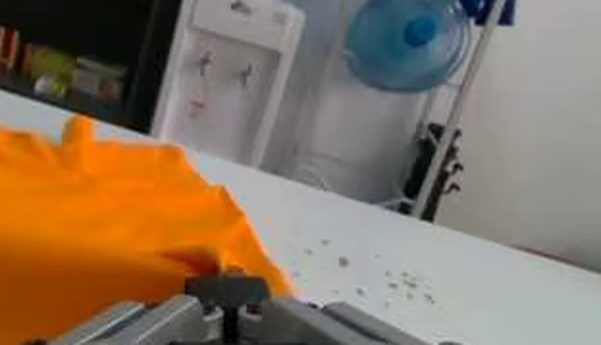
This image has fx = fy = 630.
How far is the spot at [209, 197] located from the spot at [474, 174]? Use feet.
approximately 5.5 feet
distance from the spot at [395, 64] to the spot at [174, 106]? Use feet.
approximately 1.8 feet
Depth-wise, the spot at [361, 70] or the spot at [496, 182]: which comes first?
the spot at [361, 70]
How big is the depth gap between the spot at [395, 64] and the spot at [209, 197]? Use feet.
approximately 3.2 feet
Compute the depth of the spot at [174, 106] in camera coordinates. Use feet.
approximately 5.2 feet
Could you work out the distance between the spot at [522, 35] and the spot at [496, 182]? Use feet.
approximately 1.5 feet
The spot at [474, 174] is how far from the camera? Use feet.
approximately 6.9 feet
